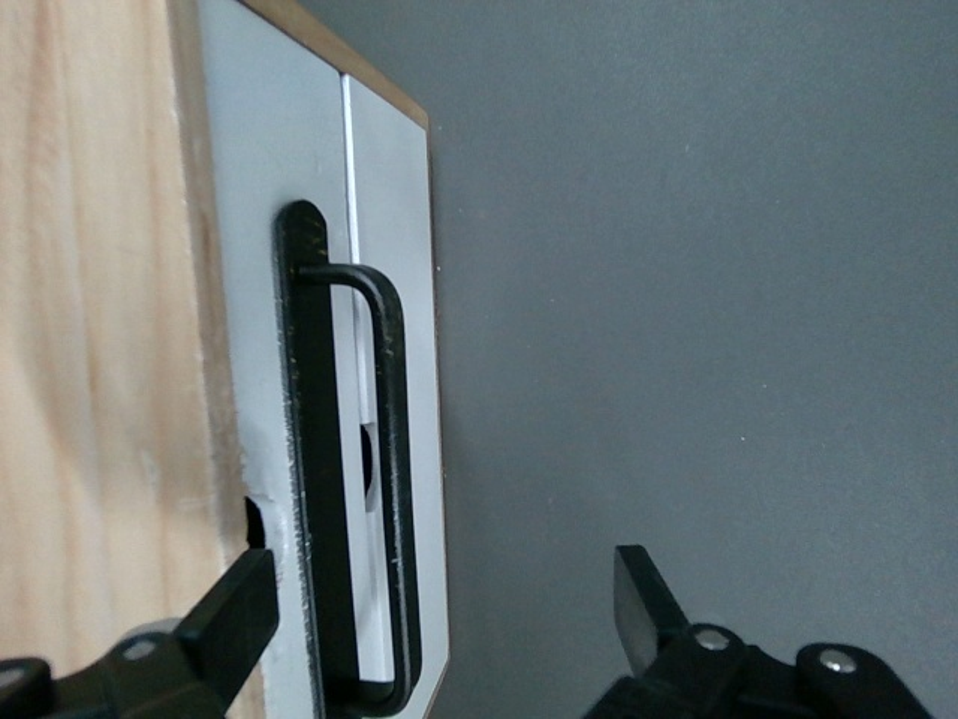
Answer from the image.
Sideways and up-down adjustment to point the claw at the black bar handle?
I'd say 1 inch to the left and 3 inches down.
what is distance of the black bar handle to the camera
Close to 9 inches.
